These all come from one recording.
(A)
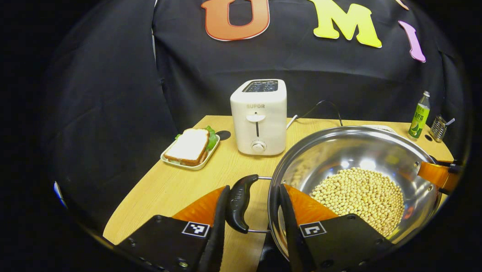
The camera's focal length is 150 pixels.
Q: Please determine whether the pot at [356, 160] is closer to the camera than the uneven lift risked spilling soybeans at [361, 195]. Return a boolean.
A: false
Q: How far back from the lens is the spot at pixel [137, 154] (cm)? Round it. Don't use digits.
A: fifty-five centimetres
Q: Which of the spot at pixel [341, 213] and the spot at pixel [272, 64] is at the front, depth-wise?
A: the spot at pixel [341, 213]
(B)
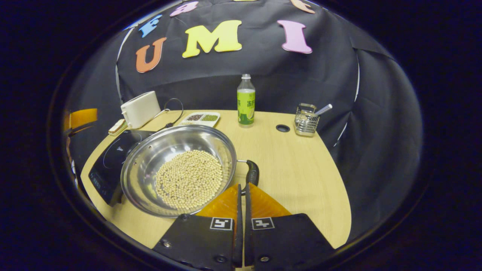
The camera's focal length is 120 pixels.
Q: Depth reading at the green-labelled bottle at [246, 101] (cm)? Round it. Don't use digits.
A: thirty-nine centimetres
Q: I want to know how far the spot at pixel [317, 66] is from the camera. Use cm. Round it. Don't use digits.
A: forty-six centimetres
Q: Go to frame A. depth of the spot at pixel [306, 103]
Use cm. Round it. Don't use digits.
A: fifty-three centimetres
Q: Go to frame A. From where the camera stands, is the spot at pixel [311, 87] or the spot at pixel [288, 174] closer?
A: the spot at pixel [288, 174]
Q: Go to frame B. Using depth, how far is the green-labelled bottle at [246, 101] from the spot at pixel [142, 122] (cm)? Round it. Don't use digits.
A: fifty-five centimetres
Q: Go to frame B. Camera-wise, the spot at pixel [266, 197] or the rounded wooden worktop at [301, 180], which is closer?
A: the spot at pixel [266, 197]
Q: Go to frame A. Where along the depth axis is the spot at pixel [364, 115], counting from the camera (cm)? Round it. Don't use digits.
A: forty-nine centimetres
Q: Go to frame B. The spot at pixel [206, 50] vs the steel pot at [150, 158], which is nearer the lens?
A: the steel pot at [150, 158]
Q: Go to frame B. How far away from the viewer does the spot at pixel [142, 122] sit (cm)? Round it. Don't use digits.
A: forty-seven centimetres
